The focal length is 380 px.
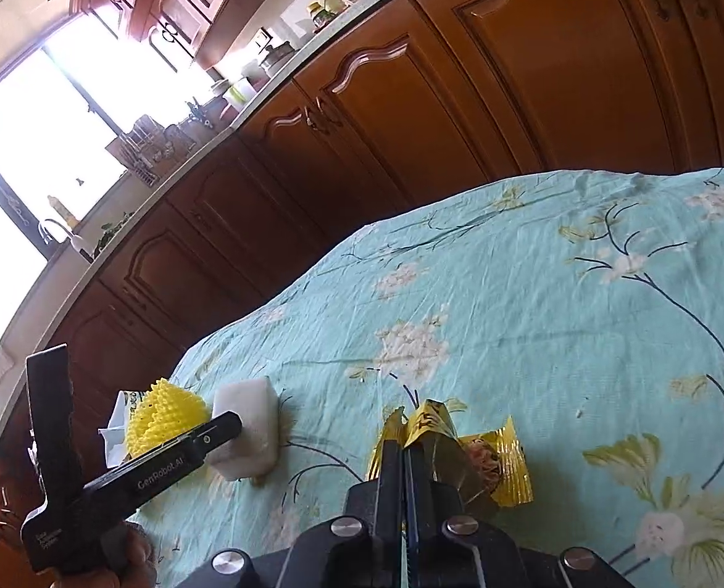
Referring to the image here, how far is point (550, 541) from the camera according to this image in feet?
0.36

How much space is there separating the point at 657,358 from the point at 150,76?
2.26 meters

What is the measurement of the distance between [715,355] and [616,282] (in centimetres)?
7.3

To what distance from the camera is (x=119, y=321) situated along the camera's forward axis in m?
1.09

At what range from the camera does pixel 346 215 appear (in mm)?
1327

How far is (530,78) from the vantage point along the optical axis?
0.59 metres

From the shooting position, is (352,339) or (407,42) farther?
(407,42)

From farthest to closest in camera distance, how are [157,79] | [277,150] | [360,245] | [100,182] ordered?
[157,79] > [100,182] > [277,150] > [360,245]

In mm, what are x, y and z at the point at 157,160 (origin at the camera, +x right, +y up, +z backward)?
(-898, 614, -1432)

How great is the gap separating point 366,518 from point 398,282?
247 mm

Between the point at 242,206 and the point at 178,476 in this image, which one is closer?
the point at 178,476

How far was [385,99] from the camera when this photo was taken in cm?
84.2

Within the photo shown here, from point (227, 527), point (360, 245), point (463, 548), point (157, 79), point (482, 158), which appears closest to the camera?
point (463, 548)

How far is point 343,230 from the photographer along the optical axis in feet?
4.63

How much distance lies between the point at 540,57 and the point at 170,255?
120.0 cm

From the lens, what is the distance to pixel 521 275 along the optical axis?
0.754 feet

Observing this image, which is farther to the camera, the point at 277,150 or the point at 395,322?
the point at 277,150

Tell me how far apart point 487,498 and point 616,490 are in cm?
5.3

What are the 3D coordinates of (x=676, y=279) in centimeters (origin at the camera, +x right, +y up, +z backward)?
(16.2, 1.5, -14.9)

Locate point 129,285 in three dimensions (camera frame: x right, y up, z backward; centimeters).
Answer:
(-78.0, 5.6, -111.0)

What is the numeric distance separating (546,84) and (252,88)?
1277mm

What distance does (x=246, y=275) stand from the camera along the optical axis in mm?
1358

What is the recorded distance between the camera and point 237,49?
1656mm
